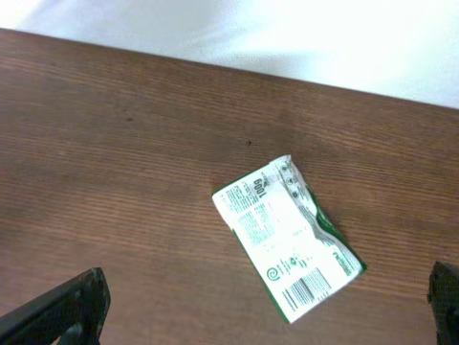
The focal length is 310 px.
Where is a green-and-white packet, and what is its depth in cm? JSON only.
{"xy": [305, 263], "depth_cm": 17.4}
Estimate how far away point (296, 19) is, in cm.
19.2
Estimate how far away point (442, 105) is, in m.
0.247
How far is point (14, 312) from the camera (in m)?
0.067
